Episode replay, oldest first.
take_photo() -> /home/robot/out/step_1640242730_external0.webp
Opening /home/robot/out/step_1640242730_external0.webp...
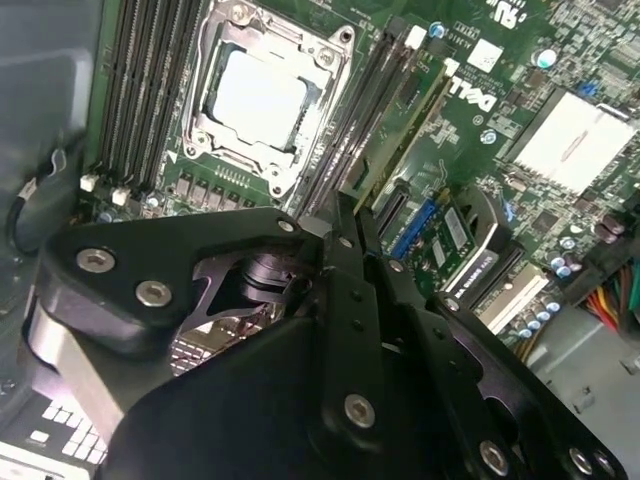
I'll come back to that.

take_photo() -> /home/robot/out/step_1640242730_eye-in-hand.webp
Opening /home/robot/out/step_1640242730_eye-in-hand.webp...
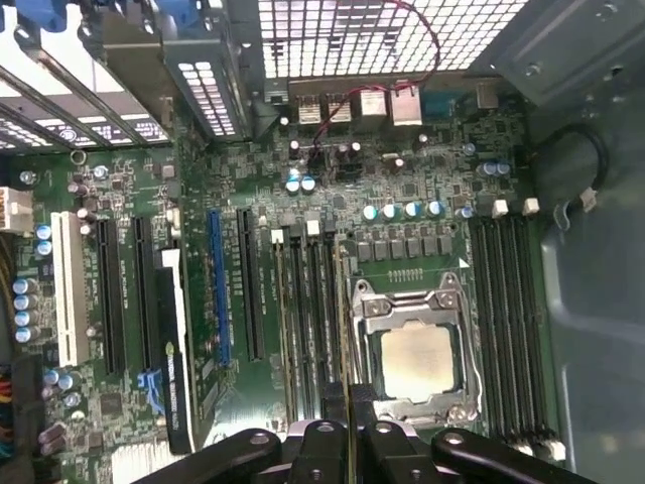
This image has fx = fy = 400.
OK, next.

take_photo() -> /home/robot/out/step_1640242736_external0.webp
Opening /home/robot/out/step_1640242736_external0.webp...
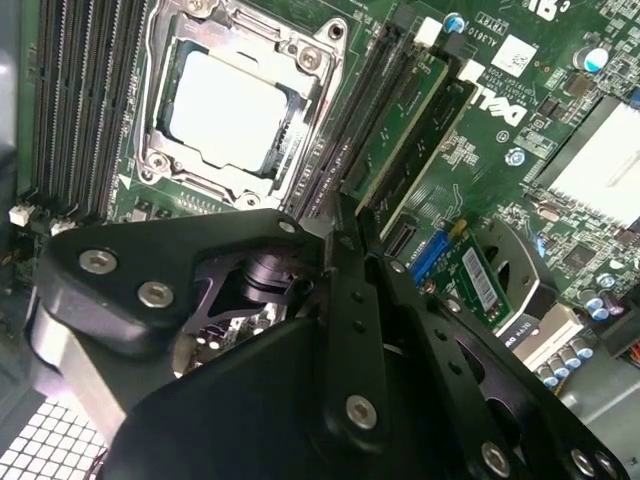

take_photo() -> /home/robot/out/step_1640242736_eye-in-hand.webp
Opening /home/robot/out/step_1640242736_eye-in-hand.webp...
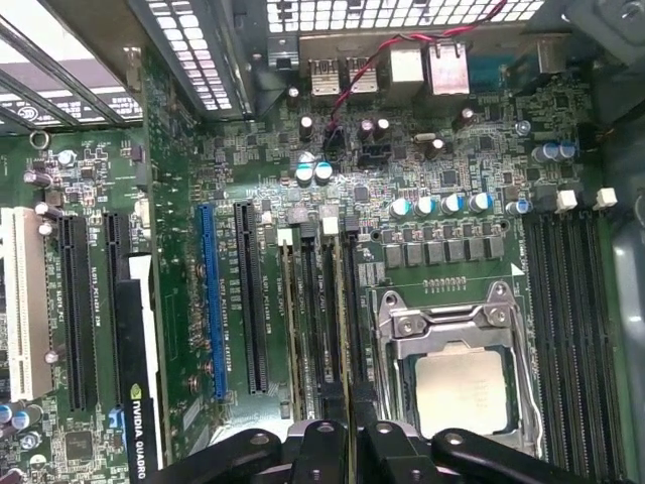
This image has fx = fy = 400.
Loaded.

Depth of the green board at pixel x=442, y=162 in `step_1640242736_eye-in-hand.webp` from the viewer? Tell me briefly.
Estimated at 0.203 m.
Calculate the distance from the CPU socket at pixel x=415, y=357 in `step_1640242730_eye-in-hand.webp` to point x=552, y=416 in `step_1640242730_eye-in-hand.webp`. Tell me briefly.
They're about 0.099 m apart.
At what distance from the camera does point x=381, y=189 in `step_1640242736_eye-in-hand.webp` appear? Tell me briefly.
Around 0.200 m.
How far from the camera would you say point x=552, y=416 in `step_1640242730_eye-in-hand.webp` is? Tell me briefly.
0.249 m, roughly.
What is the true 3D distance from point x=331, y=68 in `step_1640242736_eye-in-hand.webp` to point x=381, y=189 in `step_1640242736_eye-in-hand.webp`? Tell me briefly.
About 0.062 m, straight-line.
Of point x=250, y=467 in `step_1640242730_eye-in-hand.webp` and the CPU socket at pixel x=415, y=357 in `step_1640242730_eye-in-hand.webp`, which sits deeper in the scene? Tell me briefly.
Looks like the CPU socket at pixel x=415, y=357 in `step_1640242730_eye-in-hand.webp`.
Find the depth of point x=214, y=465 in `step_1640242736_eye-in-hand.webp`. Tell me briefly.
Somewhere near 0.092 m.
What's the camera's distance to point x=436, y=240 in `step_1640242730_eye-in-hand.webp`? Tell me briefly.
Roughly 0.251 m.
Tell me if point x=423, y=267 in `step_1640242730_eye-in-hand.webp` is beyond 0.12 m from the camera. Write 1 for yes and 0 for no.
1
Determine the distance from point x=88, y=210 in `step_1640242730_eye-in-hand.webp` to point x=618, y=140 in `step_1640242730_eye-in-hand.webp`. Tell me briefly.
About 0.285 m, straight-line.
